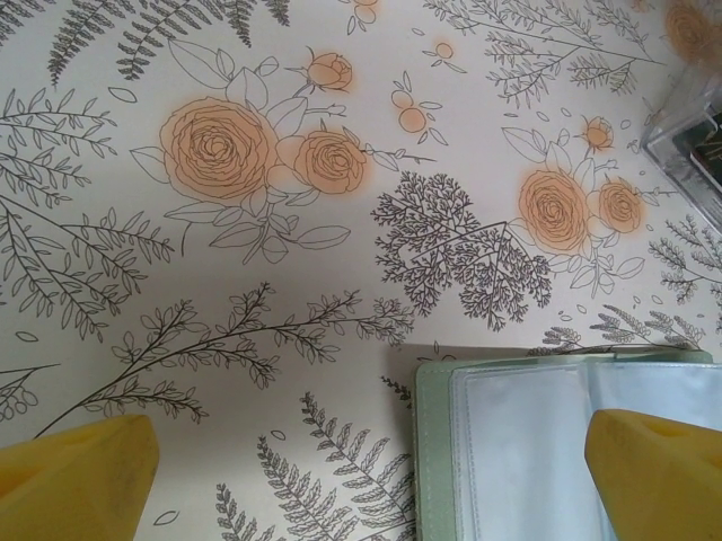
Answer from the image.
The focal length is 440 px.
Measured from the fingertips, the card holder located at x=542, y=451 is 11 centimetres away.
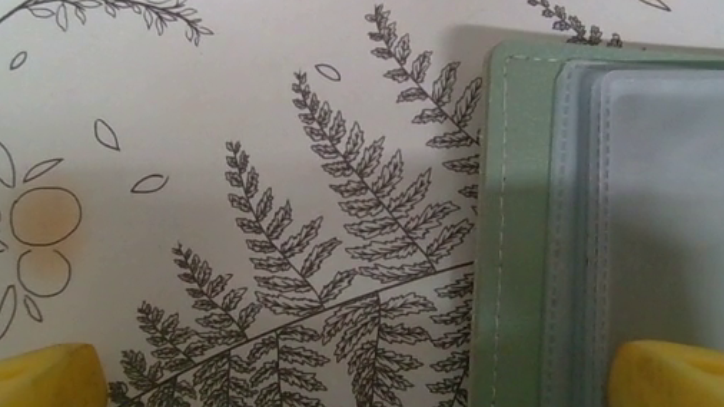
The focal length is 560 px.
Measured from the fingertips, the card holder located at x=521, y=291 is 3 centimetres away.
